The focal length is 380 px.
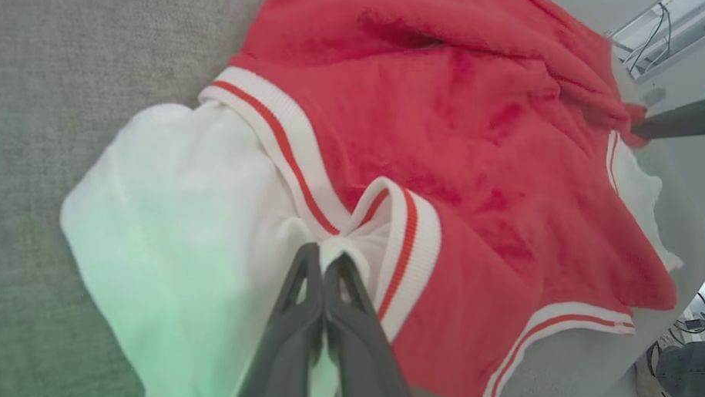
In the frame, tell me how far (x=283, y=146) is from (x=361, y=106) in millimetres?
45

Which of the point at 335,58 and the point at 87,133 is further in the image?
the point at 335,58

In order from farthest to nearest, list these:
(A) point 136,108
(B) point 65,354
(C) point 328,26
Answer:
(C) point 328,26 → (A) point 136,108 → (B) point 65,354

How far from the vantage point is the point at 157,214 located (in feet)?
0.37

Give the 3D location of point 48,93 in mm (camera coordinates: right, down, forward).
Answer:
(-93, -32, 109)

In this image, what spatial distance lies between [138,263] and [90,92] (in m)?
0.06

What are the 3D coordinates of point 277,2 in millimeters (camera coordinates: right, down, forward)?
(-33, -87, 170)

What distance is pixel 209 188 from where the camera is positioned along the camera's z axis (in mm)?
120

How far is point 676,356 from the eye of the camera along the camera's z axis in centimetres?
94.2

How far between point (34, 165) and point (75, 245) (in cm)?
2.6

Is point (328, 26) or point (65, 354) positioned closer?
point (65, 354)

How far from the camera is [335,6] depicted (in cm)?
17.0

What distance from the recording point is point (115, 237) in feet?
0.35

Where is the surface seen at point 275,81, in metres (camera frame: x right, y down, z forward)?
(-0.030, -0.045, 0.146)

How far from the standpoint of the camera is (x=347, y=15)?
0.17 metres

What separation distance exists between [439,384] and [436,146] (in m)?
0.11

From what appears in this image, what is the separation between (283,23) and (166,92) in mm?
59

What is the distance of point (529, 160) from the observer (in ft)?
0.73

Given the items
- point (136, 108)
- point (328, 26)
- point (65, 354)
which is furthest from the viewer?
point (328, 26)

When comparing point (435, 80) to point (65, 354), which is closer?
point (65, 354)

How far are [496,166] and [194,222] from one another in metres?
0.16

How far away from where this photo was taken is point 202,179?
12.0cm

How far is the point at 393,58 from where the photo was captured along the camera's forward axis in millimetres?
188
